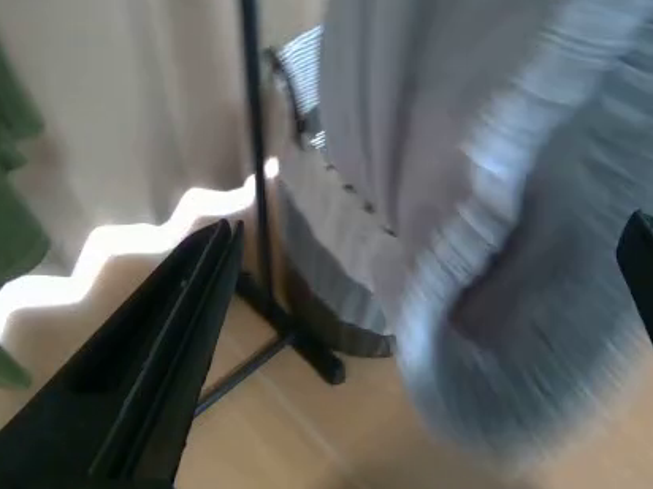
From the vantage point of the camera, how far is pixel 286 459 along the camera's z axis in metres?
0.800

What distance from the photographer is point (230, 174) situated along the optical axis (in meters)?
0.995

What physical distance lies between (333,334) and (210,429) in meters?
0.243

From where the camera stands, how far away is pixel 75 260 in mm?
887

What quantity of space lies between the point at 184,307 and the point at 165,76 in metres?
0.726

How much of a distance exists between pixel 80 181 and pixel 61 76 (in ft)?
0.530

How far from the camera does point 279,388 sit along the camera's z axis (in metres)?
0.872

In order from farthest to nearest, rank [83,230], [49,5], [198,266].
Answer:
1. [83,230]
2. [49,5]
3. [198,266]

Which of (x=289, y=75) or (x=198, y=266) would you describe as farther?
(x=289, y=75)

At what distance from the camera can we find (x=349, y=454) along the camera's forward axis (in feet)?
2.681

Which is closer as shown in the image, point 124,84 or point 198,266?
point 198,266

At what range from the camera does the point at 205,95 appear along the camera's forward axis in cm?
85.2

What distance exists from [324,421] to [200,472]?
0.199 metres

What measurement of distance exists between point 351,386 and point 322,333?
0.105 meters

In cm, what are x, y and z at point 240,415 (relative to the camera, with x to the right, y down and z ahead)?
(-13.3, 27.0, 83.2)

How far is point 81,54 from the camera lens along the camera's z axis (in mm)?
688

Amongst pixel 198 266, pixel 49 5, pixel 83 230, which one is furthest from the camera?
pixel 83 230

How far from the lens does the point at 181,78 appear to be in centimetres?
80.9

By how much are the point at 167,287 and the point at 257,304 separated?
81.9cm

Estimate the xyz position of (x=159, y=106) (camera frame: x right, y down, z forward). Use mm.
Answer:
(-246, -206, 814)

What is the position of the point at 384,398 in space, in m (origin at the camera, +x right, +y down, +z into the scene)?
(0.102, 0.266, 0.884)

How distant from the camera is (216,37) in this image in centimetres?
79.9

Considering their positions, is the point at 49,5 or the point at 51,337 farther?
the point at 51,337
